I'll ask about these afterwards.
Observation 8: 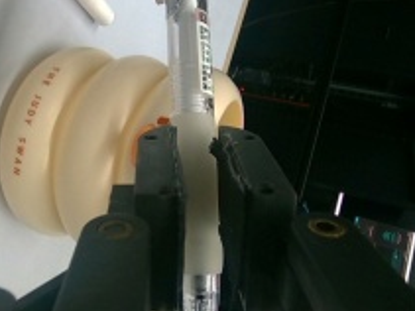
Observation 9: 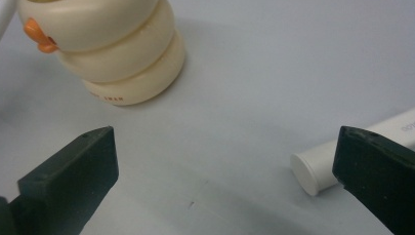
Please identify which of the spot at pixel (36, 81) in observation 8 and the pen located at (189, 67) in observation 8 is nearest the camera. I'd say the pen located at (189, 67) in observation 8.
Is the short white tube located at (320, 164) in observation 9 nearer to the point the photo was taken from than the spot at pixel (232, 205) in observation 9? Yep
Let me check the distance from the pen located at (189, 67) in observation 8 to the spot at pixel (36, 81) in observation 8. Roughly 11.8 centimeters.
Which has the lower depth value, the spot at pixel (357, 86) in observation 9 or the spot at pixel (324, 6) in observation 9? Pretty sure it's the spot at pixel (357, 86) in observation 9.
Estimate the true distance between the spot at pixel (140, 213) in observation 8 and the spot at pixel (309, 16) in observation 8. They're about 235.0 centimeters apart.
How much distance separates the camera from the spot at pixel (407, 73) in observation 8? I'd estimate 233.7 centimeters.
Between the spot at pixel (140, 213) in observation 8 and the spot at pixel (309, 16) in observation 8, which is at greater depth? The spot at pixel (309, 16) in observation 8 is more distant.
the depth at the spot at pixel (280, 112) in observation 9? Its depth is about 17.3 centimeters.
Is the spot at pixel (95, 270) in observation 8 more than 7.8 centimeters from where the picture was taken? Nope
